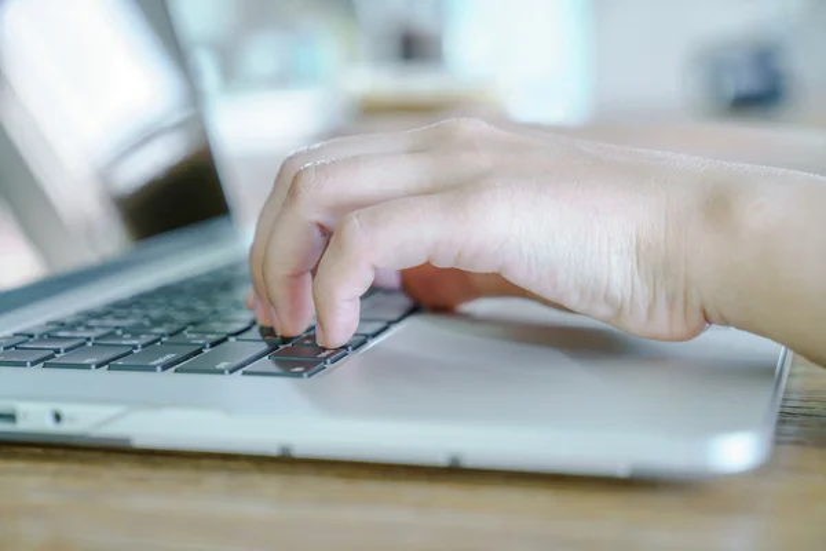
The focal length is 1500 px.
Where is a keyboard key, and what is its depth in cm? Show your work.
Position in the image: (227, 358)
Edge pixels: (175, 371), (274, 346)
Apparent size = √((274 - 175)² + (371 - 346)²) = 102 px
Actual size ≈ 2.0 cm
Depth = focal length × actual size / apparent size = 1500 × 2.0 / 102 = 29.4 cm
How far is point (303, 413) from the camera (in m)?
0.251
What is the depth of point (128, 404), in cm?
26.1
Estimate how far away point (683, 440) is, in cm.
23.6
